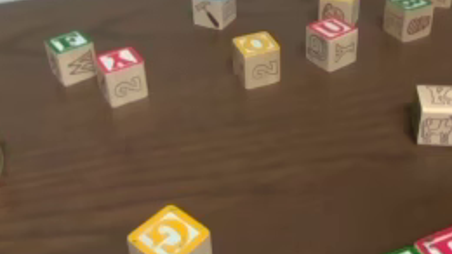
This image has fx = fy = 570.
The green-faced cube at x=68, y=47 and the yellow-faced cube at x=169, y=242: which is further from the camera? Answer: The green-faced cube.
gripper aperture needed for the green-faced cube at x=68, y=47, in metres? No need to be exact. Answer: About 0.03 metres.
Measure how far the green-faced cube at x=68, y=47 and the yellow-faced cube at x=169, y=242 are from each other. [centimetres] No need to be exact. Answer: About 22 centimetres.
